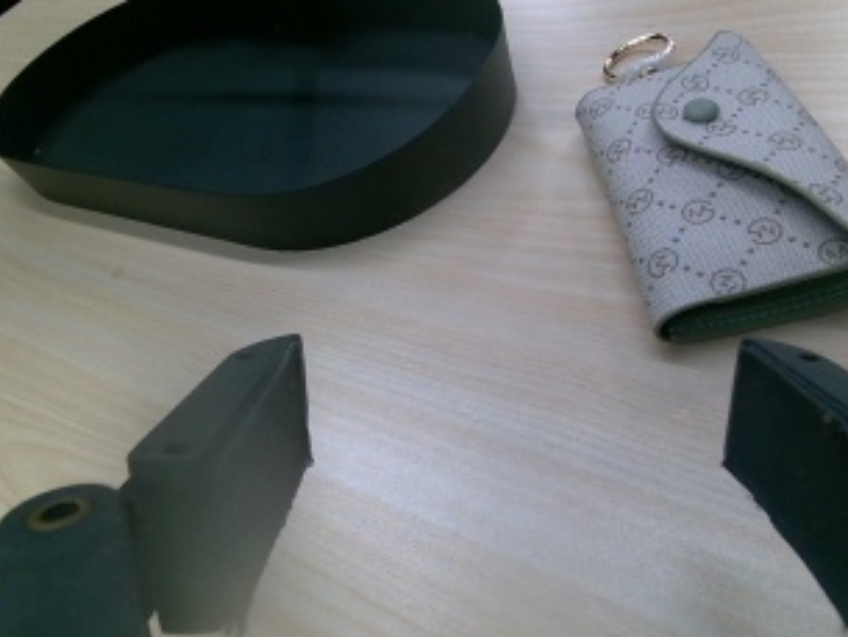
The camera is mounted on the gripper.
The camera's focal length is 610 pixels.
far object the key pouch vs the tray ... The tray
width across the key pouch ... 60 millimetres
